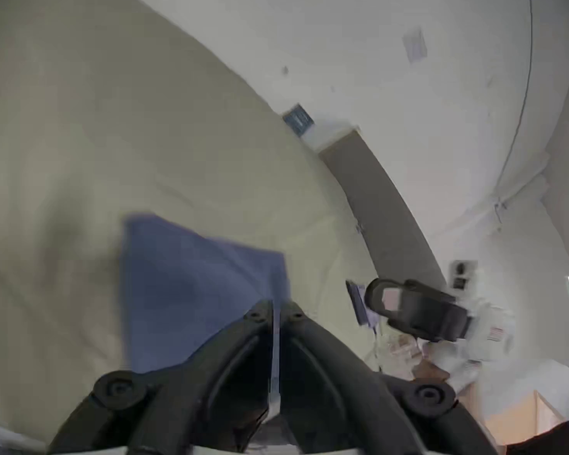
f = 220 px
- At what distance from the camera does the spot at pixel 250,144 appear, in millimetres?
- around 546mm
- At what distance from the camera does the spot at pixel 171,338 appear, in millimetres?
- around 170mm
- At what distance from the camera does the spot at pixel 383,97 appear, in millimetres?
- around 1175mm
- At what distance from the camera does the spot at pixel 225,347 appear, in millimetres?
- around 74mm
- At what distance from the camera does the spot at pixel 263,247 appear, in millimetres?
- around 380mm
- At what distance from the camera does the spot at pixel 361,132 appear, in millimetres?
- around 1335mm
